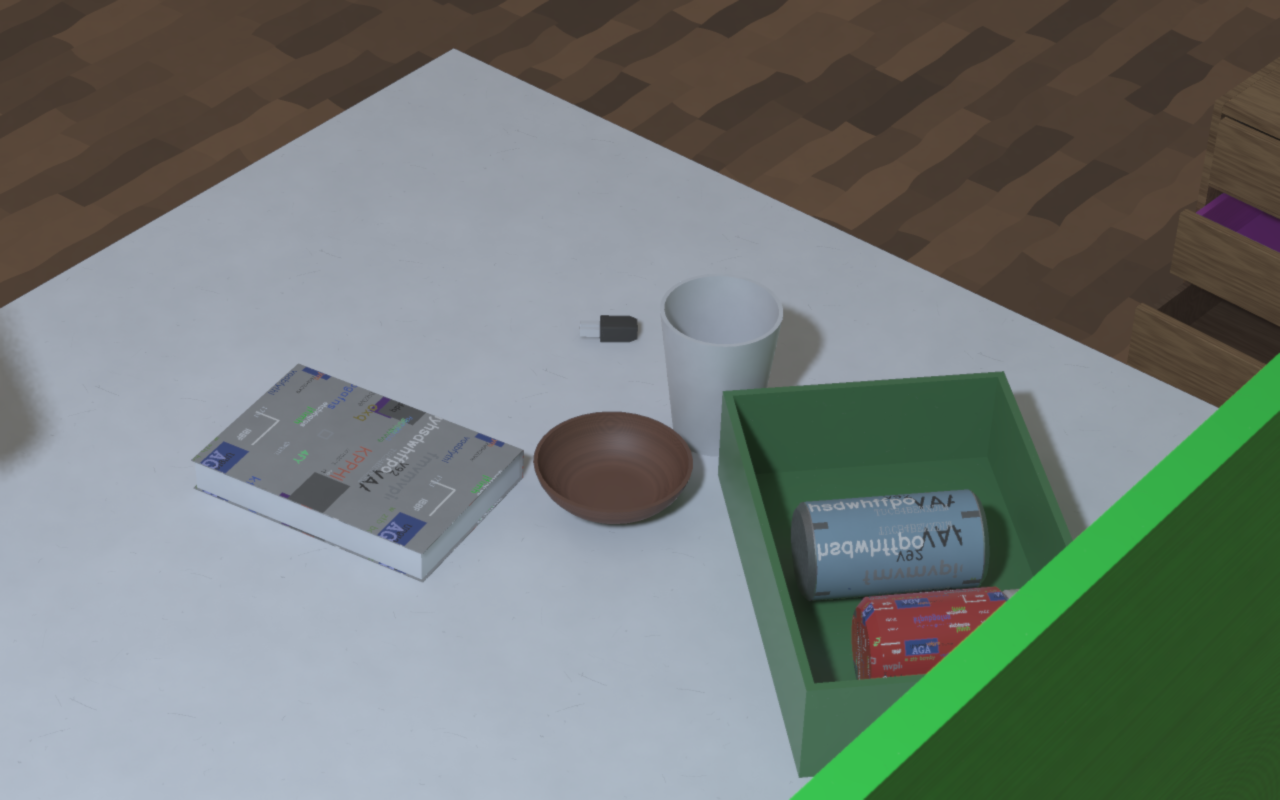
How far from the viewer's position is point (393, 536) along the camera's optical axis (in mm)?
1936

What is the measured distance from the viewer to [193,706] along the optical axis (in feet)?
6.04

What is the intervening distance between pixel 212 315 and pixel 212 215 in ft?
0.44

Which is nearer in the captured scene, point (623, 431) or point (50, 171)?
point (623, 431)

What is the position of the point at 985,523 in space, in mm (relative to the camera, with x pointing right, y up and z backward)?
(228, -82, -1907)

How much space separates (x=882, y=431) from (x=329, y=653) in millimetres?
425

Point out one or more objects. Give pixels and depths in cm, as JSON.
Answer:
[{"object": "can", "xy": [889, 545], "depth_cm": 189.4}, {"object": "cup", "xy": [715, 349], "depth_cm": 197.9}]

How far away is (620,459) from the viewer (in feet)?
6.69

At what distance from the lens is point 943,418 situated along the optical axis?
2.03 m

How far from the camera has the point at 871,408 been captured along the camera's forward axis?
2013 millimetres

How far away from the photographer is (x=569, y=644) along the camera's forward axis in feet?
6.22

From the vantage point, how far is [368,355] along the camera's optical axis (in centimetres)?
213.6

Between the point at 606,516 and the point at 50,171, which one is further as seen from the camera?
the point at 50,171

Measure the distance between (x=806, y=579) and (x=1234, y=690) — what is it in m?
0.60

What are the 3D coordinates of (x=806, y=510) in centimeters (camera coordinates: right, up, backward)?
(11.0, -7.3, -190.4)

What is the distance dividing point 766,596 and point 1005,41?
8.196 feet

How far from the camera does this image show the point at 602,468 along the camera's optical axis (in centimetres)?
203.3

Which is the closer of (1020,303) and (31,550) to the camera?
(31,550)
